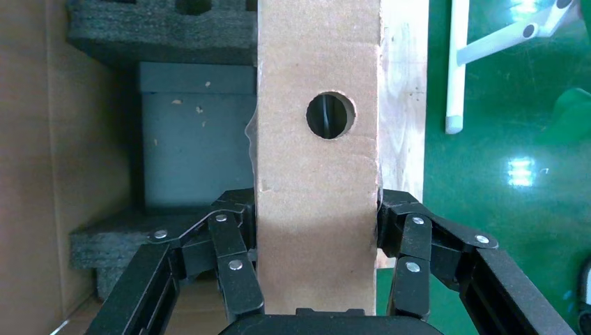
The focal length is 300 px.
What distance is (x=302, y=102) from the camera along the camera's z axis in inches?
4.80

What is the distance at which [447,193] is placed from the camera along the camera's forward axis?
117.5 centimetres

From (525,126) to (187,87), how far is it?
132.3 centimetres

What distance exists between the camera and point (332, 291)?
13.0 cm

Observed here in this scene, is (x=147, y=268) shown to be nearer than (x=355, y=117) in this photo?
Yes

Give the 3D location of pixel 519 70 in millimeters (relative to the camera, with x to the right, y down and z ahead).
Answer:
(859, -389, 1164)

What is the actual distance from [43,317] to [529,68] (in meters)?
1.543

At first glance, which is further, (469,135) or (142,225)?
(469,135)

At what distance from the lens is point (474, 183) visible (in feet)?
3.913

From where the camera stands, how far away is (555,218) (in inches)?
50.45

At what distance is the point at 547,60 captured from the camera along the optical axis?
1.178 meters

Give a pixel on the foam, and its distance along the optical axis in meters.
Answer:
(159,35), 0.317 meters

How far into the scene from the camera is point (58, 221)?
1.044 feet

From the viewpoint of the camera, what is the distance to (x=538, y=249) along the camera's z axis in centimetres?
128.9

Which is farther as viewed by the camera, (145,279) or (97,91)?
(97,91)

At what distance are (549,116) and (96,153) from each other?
5.016 ft

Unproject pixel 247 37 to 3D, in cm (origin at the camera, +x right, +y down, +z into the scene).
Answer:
(-5.4, -14.5, 32.9)

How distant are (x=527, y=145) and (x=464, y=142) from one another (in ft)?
0.972

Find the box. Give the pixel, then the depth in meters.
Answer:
(317, 174), 0.125 meters
